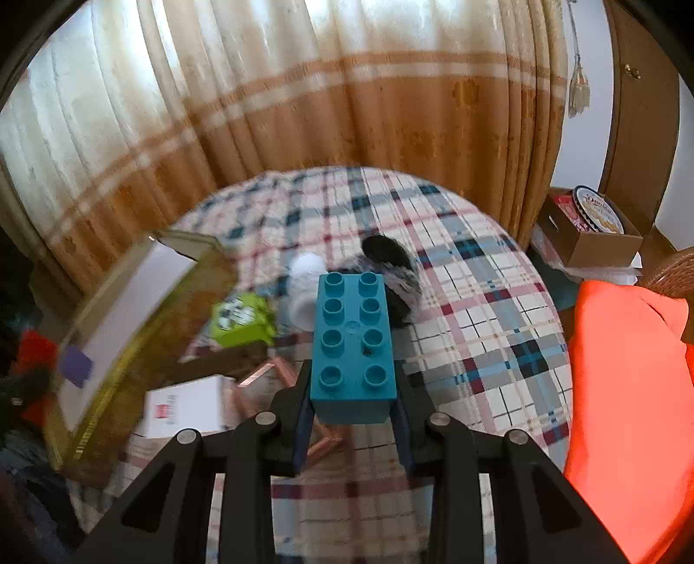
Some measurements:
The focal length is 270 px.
* **farther from viewpoint the surface at x=191, y=374 vs the surface at x=405, y=408:** The surface at x=191, y=374.
* **the surface at x=140, y=421 to the surface at x=313, y=259 dist:** 21 centimeters.
* **lens-to-surface at x=434, y=434 distance:** 7 centimeters.
* **the surface at x=140, y=421 depth:** 16 centimeters.
* **the surface at x=441, y=310 observed depth:** 18 centimeters.
* **the surface at x=313, y=259 z-depth:** 20 centimeters.
